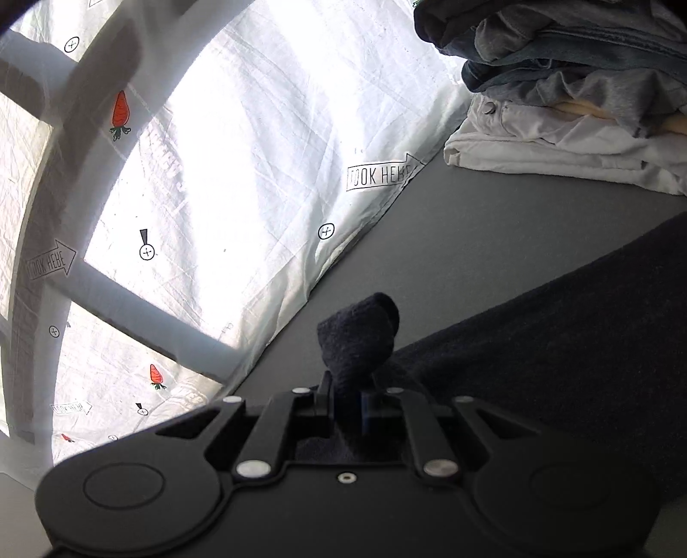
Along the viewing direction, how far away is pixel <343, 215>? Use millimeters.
484

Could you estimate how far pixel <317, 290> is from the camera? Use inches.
20.0

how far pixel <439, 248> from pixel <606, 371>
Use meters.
0.223

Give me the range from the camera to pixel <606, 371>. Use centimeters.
14.0

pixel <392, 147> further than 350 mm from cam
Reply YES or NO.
YES

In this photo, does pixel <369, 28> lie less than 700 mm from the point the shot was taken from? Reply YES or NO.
YES

